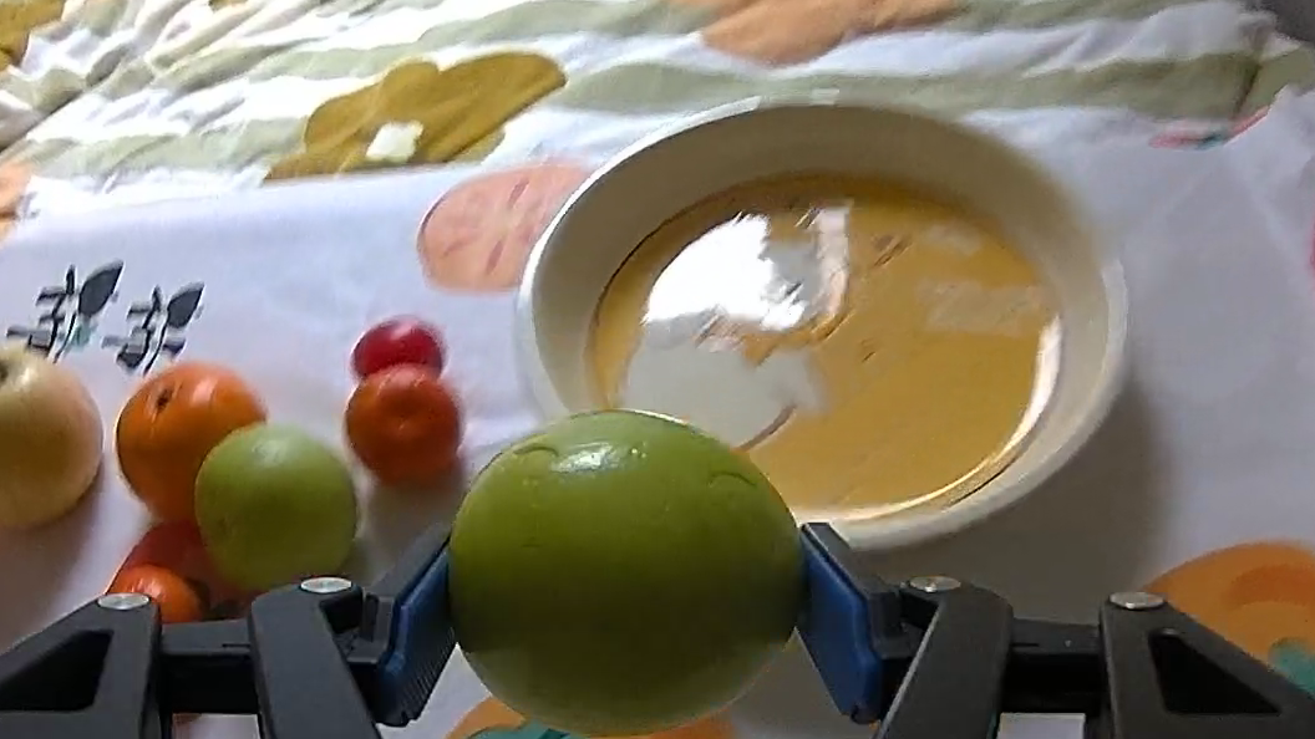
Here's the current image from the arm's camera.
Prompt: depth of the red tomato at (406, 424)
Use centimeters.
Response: Around 29.2 cm.

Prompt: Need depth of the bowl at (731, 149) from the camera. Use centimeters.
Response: Around 36.6 cm.

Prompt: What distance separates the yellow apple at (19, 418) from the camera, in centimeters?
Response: Around 29.5 cm.

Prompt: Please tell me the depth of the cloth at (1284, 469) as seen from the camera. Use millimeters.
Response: Around 247 mm.

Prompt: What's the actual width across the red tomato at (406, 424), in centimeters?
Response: Around 3.9 cm.

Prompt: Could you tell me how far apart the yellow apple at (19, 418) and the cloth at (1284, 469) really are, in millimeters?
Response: Around 448 mm.

